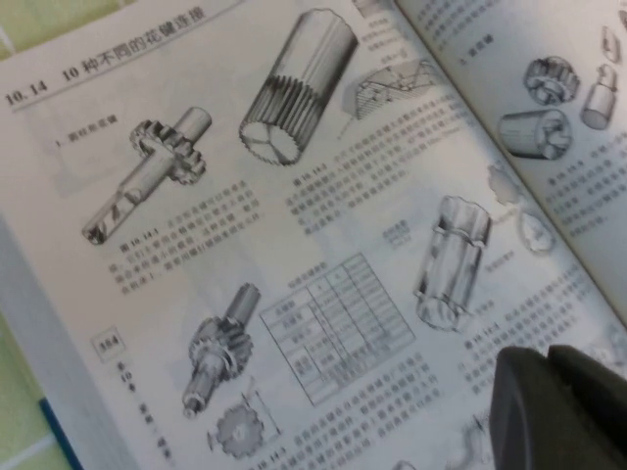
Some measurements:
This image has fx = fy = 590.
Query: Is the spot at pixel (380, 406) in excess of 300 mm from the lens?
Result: nope
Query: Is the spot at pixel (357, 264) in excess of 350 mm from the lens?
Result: nope
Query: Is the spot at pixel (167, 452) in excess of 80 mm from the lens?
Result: yep
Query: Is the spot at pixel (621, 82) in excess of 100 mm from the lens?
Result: yep
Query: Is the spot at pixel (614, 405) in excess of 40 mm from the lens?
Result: yep
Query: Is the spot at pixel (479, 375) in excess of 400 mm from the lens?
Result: nope
